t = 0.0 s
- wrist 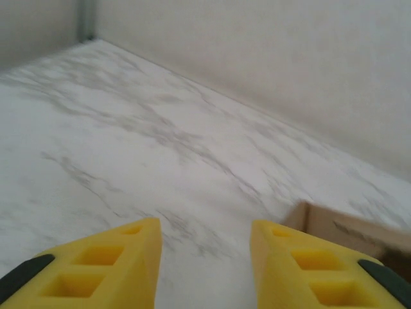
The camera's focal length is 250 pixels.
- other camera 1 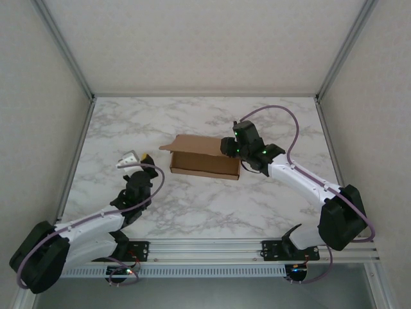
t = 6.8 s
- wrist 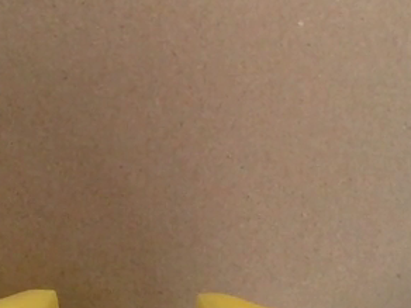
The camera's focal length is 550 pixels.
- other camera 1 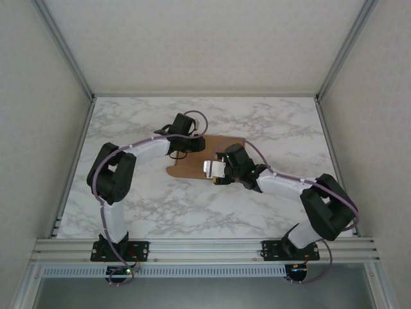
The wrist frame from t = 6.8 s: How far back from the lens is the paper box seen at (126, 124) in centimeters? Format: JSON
{"result_cm": 10.1}
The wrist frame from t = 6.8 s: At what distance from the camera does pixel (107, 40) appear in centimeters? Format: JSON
{"result_cm": 9.9}
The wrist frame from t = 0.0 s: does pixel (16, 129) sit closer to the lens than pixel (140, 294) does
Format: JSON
{"result": false}
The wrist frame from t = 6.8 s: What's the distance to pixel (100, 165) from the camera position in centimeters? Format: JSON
{"result_cm": 10.0}
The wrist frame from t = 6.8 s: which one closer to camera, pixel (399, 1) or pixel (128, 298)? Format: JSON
{"result": "pixel (128, 298)"}
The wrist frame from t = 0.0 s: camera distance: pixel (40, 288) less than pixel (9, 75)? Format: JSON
{"result": true}
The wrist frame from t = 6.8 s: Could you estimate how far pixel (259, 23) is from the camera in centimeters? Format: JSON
{"result_cm": 11.6}
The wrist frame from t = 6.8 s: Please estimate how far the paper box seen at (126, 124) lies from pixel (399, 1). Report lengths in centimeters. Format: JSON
{"result_cm": 7.7}
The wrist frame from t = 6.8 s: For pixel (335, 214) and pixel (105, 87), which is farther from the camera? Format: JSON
{"result": "pixel (335, 214)"}
